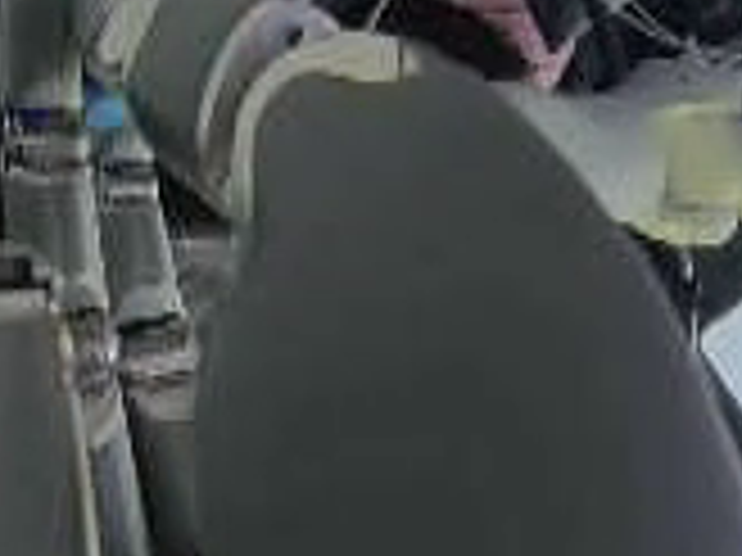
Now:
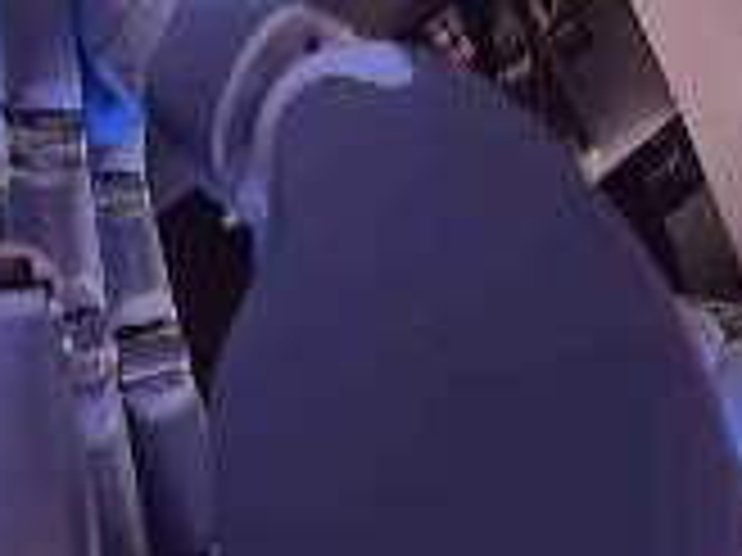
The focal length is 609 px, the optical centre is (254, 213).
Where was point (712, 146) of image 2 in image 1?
out of view
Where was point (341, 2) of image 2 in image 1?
out of view
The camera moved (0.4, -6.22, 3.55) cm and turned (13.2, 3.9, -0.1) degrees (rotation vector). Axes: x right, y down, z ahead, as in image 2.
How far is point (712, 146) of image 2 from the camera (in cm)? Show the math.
In image 1: out of view, so can't triangulate
Depth ≈ 230.6 cm
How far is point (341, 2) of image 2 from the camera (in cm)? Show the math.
In image 1: out of view, so can't triangulate
Depth ≈ 38.7 cm
